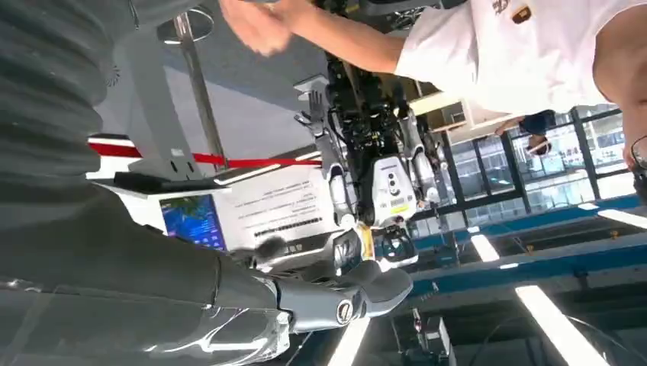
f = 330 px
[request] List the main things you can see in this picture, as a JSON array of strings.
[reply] ["dark grey robot arm", "humanoid robot", "person in a white shirt", "sign board with text", "red strap", "metal pole", "windows", "ceiling lights"]
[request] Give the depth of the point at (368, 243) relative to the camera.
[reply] Roughly 2.01 m from the viewpoint.
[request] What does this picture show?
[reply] It is an upside-down view of a large indoor space with a dark robot arm up close, a humanoid robot in front of a sign board, and a person in a white shirt nearby.
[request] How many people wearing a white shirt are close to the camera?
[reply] Just one
